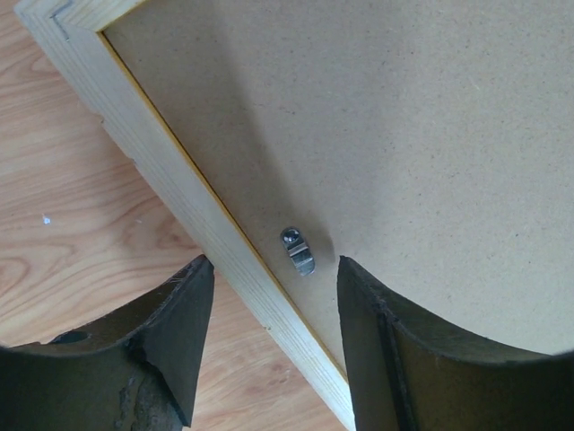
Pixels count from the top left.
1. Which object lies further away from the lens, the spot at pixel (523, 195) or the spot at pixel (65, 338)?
the spot at pixel (523, 195)
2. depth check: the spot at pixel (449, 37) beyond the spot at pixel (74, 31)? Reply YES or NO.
YES
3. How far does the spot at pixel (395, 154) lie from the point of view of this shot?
14.9 centimetres
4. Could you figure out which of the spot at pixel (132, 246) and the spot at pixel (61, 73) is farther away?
the spot at pixel (132, 246)
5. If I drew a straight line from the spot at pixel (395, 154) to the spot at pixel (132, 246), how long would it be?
10.8 centimetres
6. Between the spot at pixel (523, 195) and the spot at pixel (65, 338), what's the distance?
17.7 centimetres
